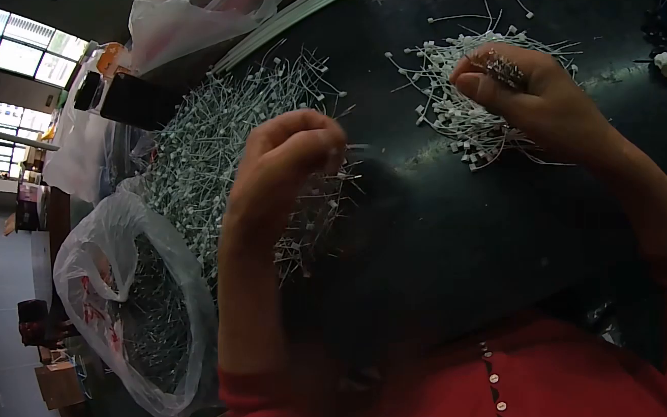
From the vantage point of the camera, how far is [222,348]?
0.27m

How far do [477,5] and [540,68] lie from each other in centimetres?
21.8

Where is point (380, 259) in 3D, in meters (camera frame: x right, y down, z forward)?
(0.051, 0.056, 0.337)

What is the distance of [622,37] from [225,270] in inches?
19.94

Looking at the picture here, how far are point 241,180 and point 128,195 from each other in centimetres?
26.4

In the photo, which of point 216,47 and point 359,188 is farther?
point 216,47

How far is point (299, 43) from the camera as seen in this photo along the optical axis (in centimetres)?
40.1

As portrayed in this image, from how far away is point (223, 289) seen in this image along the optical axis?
0.26 m

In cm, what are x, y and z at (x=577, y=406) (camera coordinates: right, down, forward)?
(18.9, 15.8, 15.3)

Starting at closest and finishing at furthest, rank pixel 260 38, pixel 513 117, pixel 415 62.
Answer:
pixel 513 117 → pixel 415 62 → pixel 260 38

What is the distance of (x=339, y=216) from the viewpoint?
0.34m

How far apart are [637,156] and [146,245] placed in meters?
0.60

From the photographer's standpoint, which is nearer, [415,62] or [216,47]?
[415,62]

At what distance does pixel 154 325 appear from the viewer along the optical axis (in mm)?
407

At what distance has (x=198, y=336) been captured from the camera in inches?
13.82

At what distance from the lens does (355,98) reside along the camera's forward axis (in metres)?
0.35

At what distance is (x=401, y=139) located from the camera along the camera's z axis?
1.044 feet

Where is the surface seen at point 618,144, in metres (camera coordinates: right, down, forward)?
(0.188, -0.053, 0.143)

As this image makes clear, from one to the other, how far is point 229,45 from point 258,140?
337mm

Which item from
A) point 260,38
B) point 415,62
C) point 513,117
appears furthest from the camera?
point 260,38

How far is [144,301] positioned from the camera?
0.41m

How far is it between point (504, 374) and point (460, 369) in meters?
0.04
